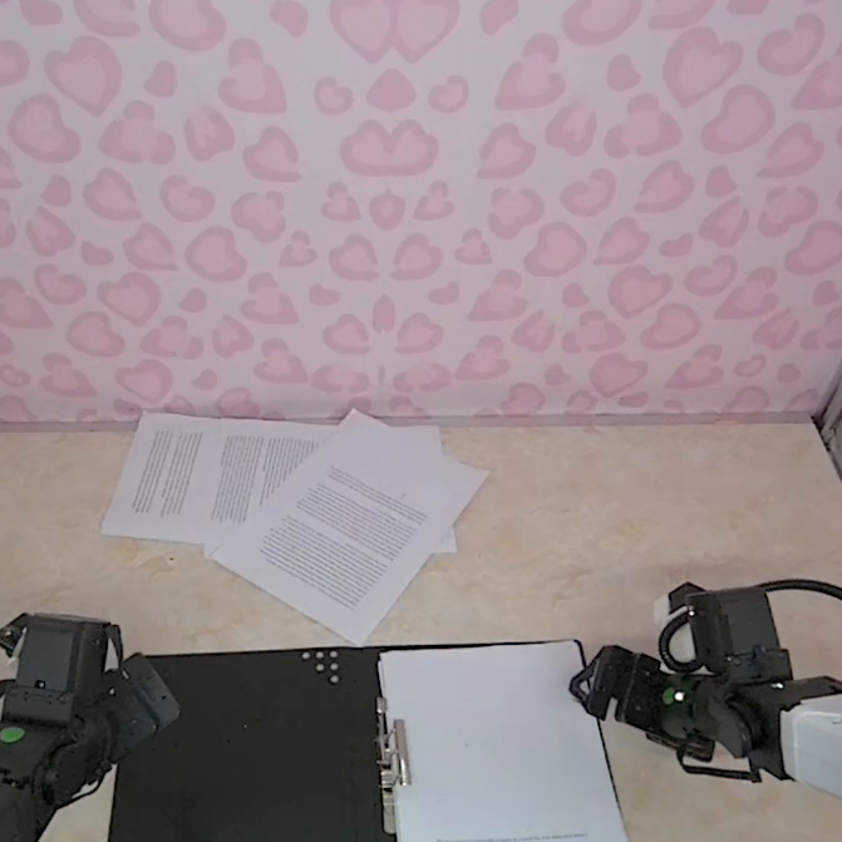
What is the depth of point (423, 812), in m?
0.895
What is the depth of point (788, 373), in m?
1.214
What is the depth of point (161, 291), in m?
1.113
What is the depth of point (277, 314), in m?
1.138
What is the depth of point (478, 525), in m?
1.132
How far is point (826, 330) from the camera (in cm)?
115.8
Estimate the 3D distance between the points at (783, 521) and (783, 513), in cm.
1.0
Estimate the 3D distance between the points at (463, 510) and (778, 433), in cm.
44.7
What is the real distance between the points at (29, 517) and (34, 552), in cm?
6.4
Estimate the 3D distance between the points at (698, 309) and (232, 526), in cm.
62.1
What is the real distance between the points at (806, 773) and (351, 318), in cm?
71.5
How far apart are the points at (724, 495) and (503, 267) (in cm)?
39.5
